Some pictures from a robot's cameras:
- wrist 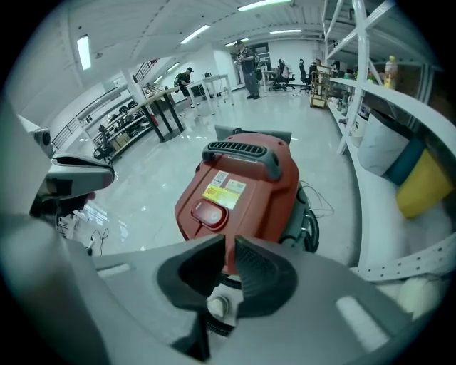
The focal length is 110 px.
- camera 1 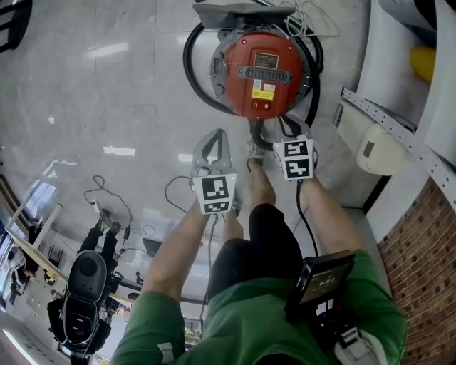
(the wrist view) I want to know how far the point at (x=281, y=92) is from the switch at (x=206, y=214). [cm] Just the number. 431.4
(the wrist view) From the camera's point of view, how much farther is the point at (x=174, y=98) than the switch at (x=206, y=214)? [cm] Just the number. 500.8
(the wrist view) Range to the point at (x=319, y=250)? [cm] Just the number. 36.2
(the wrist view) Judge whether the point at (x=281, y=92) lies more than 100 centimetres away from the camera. yes
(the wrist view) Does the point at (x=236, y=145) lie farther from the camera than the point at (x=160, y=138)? no
